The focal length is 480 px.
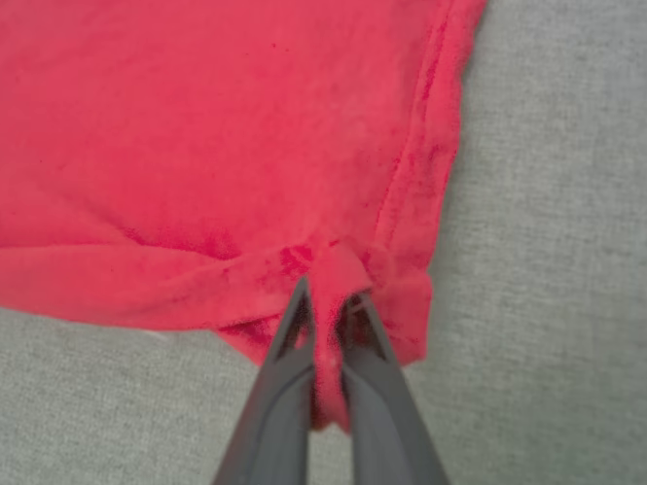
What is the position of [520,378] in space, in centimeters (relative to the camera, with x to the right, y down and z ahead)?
(5.9, 4.1, 14.1)

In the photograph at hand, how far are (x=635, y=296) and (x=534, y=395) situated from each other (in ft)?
0.139

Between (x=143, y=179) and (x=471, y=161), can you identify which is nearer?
(x=471, y=161)

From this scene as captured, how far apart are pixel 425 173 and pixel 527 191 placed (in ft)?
0.110

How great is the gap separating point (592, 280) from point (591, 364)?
0.025 m

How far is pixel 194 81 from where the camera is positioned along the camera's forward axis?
19.4 cm

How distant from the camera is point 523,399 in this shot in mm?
139

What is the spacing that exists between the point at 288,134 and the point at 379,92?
0.116 ft

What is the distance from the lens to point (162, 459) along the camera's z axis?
159 mm

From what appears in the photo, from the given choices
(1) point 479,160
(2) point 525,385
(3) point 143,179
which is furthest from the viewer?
(3) point 143,179

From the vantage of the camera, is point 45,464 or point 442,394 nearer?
point 442,394

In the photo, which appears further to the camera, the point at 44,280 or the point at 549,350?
the point at 44,280

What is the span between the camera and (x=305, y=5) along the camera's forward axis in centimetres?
18.9

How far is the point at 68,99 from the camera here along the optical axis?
0.677 ft

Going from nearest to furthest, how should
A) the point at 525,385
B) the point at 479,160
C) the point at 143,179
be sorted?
the point at 525,385 → the point at 479,160 → the point at 143,179

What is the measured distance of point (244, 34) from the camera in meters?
0.195

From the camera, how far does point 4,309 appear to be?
0.188 m

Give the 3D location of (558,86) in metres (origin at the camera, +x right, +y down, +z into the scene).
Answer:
(0.080, -0.054, 0.164)

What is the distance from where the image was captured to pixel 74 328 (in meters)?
0.178

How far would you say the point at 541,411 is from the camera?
0.138 m

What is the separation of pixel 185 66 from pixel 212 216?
0.227 feet

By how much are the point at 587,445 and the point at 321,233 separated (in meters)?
0.100

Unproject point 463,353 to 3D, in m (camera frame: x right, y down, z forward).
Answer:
(0.043, 0.034, 0.146)
